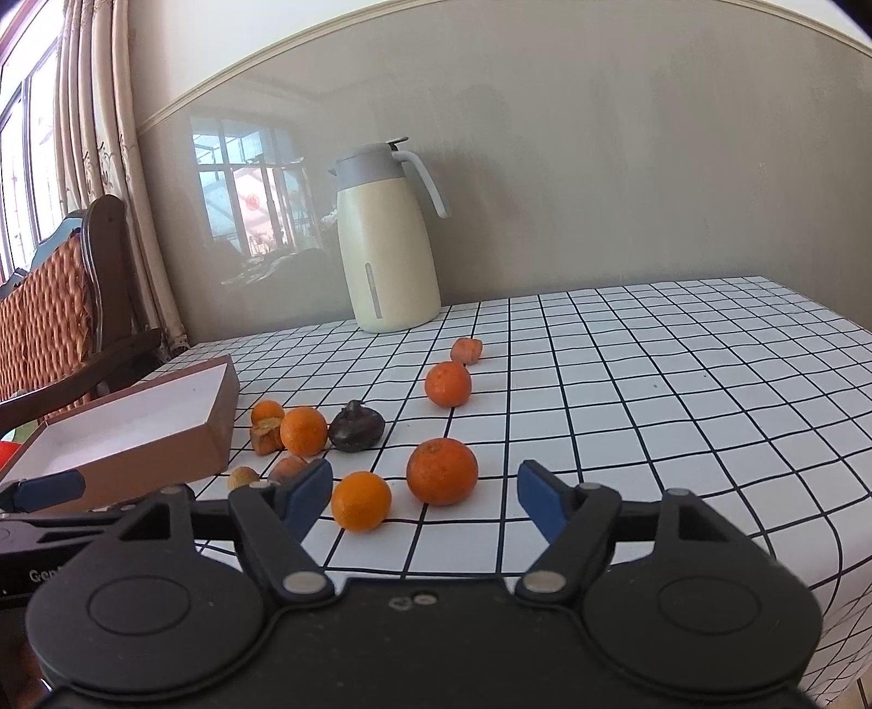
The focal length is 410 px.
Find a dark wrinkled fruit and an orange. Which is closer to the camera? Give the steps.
Dark wrinkled fruit: at (358, 424), depth ≈ 30.2 cm
Orange: at (440, 468), depth ≈ 22.0 cm
Comparison: 22.0 < 30.2
Closer: orange
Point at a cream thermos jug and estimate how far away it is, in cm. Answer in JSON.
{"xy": [382, 232], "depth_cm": 52.6}
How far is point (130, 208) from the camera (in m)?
0.68
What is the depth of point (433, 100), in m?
0.55
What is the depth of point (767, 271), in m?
0.53
